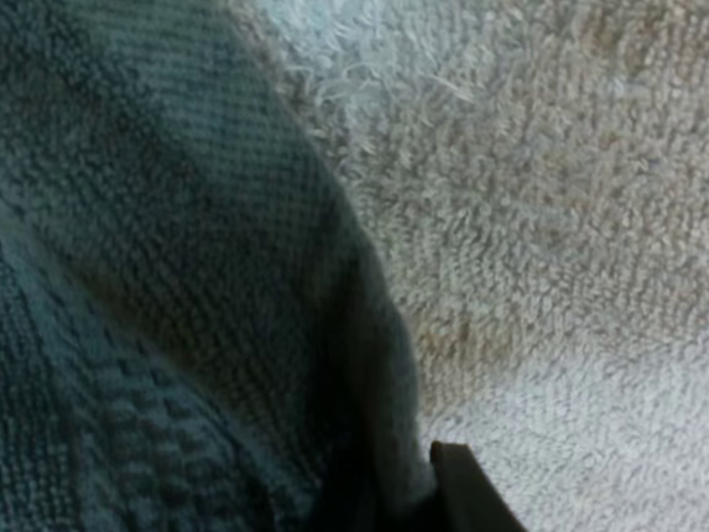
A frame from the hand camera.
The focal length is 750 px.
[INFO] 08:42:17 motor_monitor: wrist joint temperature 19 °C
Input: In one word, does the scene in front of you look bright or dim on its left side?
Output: Dim
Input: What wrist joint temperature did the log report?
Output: 19 °C
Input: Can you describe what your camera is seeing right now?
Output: I see a close-up of a dark bluish-green terry fabric, bunched and folded on the left, next to a light beige looped fabric on the right.
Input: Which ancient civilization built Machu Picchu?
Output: The Inca
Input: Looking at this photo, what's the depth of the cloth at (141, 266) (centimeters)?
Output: 12.6
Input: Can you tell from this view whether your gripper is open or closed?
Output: No, I can't tell
